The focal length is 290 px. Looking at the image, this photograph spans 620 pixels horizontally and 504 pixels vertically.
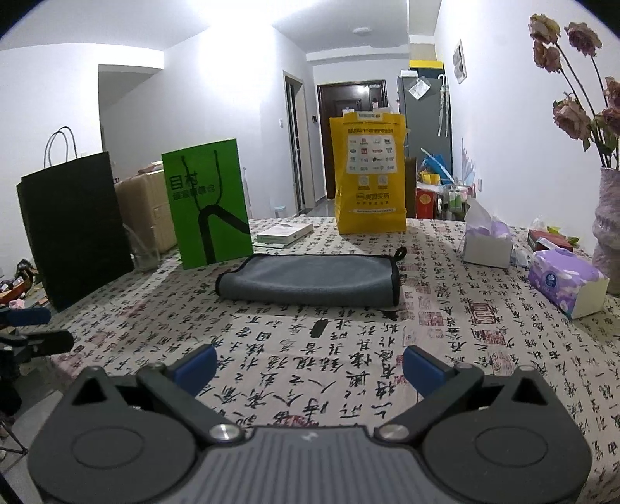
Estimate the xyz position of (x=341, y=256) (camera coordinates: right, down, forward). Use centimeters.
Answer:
(5.9, -4.6, 57.1)

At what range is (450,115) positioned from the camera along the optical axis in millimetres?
2475

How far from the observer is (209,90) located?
2.634m

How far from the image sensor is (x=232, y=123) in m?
2.761

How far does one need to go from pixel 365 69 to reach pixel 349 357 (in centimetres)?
503.4

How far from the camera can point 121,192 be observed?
0.630 m

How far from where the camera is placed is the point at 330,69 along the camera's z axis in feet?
12.966

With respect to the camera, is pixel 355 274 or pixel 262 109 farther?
pixel 262 109

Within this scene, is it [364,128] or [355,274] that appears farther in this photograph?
[364,128]

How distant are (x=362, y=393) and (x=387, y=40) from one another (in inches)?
187.05

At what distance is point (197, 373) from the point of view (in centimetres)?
10.6

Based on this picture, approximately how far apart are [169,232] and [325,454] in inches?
32.33

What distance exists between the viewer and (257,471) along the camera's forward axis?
0.145 feet

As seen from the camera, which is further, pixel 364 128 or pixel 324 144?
pixel 324 144

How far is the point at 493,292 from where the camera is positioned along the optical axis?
411 millimetres

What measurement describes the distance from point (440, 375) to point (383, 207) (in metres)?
0.641

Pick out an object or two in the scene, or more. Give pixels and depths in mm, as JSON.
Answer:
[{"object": "printed tablecloth", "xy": [349, 371], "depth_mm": 302}]

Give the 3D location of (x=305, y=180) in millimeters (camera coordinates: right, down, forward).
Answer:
(-100, -1478, 4154)
